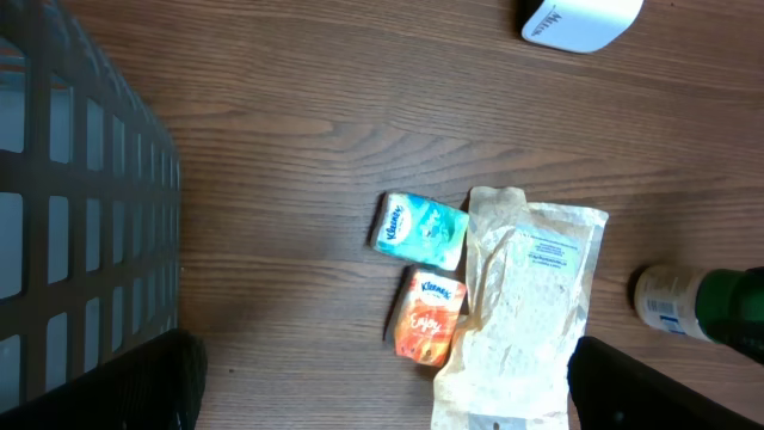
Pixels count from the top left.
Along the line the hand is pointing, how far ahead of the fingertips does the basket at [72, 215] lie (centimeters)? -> about 4.4 cm
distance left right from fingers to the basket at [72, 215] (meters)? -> 0.103 m left
